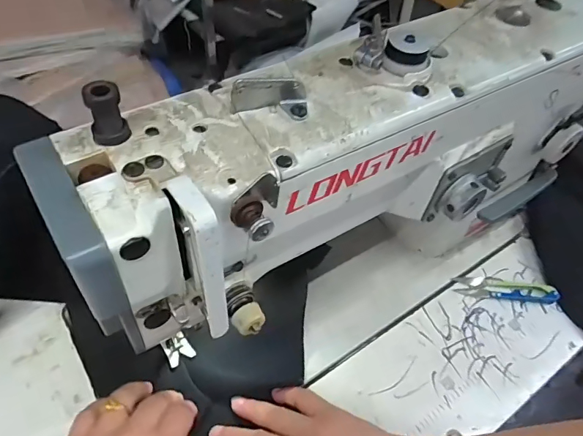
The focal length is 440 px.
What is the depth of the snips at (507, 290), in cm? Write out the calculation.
Edges: (456, 282), (559, 296)
True size: about 10.9 cm
Size in the image = sqrt((559 - 456)^2 + (296 - 282)^2) = 104 px
Depth = focal length * true size / size in the image = 440 * 10.9 / 104 = 46.1 cm
